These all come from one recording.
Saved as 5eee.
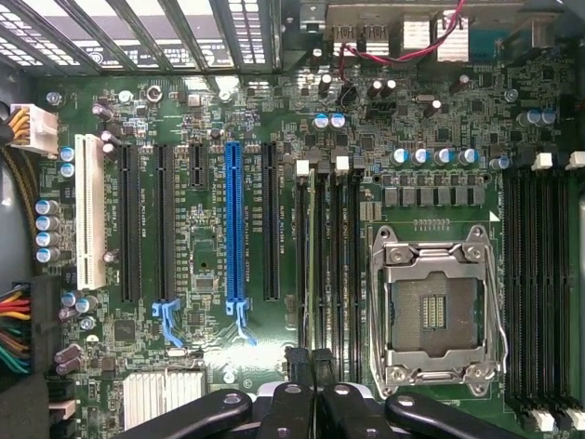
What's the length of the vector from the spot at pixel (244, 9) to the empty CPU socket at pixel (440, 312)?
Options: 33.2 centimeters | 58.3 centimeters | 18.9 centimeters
18.9 centimeters
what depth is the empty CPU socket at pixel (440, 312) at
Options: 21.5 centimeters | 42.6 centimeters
21.5 centimeters
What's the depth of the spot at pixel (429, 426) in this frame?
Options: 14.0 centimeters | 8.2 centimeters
8.2 centimeters
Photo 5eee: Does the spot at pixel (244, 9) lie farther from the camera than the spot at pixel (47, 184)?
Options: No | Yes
No
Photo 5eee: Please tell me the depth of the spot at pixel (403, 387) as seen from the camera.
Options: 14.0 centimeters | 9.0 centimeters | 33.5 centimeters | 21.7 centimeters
21.7 centimeters
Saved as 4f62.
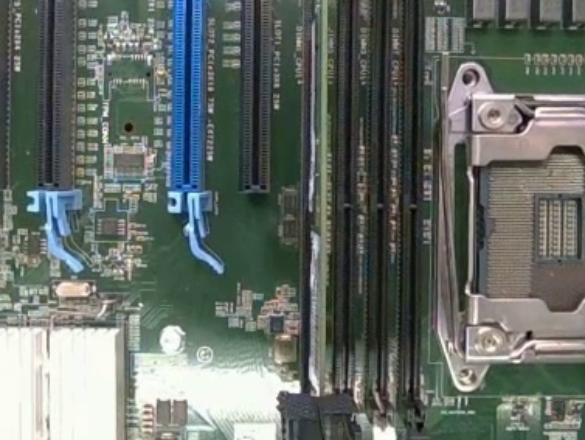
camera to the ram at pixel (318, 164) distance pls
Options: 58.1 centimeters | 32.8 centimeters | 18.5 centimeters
18.5 centimeters
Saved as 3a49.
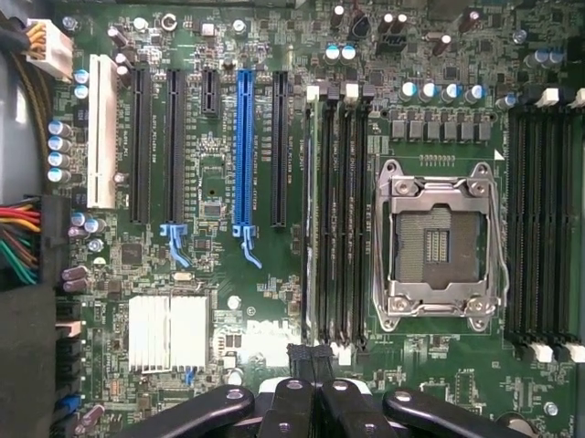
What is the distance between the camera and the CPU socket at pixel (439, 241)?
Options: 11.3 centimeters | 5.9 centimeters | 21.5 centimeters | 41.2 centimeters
21.5 centimeters
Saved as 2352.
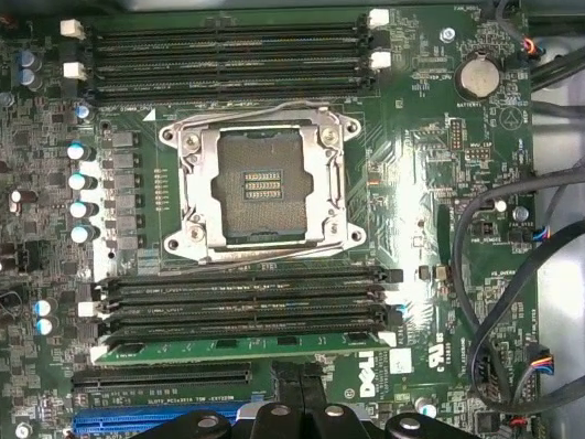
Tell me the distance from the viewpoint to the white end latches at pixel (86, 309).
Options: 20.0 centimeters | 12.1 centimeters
20.0 centimeters
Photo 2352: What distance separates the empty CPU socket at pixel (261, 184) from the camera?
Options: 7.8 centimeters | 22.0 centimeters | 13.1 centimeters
22.0 centimeters
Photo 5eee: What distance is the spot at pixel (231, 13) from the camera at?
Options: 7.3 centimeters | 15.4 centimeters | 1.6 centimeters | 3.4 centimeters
15.4 centimeters
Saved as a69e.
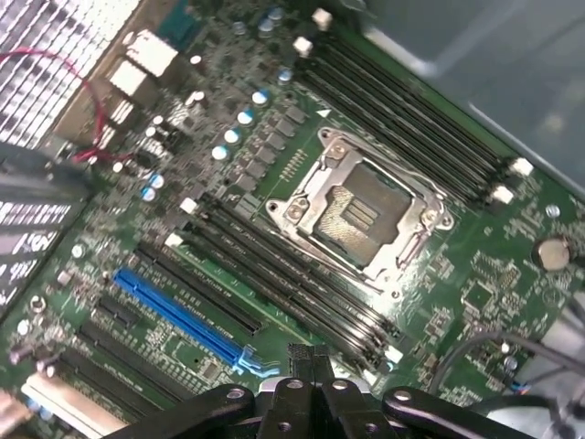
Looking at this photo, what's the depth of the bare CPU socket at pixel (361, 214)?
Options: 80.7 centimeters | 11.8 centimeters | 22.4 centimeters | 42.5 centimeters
22.4 centimeters
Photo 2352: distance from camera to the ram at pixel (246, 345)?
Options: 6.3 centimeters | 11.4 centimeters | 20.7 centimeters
20.7 centimeters
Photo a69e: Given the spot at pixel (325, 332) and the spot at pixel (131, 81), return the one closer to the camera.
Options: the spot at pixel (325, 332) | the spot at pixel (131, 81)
the spot at pixel (131, 81)
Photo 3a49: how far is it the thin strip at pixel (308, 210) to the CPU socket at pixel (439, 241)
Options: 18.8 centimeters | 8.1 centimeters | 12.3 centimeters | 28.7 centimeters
8.1 centimeters
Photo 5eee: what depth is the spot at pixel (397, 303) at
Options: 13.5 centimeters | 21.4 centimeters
21.4 centimeters
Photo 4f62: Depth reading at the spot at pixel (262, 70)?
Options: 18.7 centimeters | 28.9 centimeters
18.7 centimeters
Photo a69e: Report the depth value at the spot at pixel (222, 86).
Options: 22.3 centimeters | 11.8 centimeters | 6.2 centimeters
22.3 centimeters
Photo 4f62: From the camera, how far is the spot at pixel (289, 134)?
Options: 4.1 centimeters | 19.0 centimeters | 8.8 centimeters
19.0 centimeters
